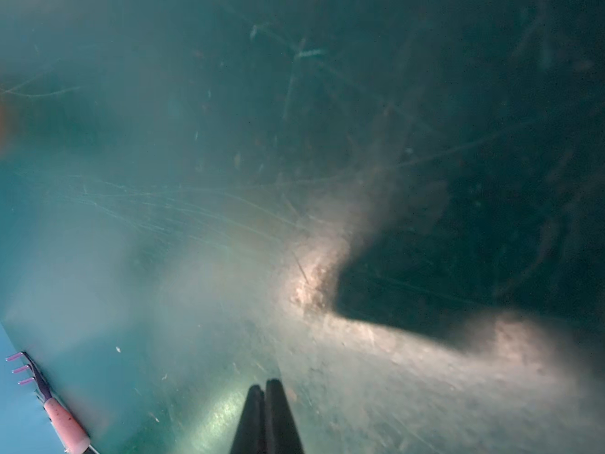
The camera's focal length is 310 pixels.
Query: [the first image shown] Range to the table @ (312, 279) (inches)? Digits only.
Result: 4.0
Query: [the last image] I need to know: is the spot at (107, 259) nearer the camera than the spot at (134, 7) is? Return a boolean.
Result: false
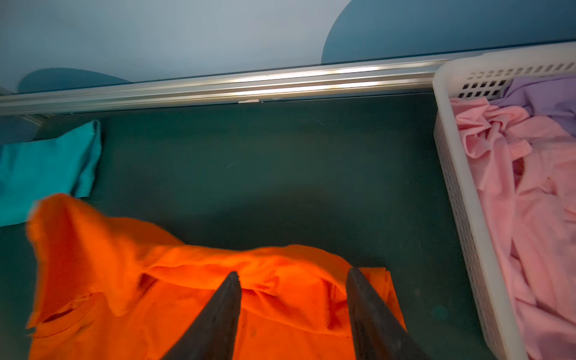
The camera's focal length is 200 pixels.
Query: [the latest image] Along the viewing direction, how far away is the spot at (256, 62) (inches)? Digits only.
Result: 14.0
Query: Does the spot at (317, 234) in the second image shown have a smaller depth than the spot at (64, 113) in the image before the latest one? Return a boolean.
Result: false
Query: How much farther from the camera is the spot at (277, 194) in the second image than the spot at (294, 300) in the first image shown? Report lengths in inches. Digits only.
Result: 9.5
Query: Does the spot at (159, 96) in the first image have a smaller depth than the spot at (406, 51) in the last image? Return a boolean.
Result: true
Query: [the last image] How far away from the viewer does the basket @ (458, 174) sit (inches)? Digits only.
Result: 8.4
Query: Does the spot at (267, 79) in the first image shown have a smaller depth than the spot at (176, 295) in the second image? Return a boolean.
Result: true
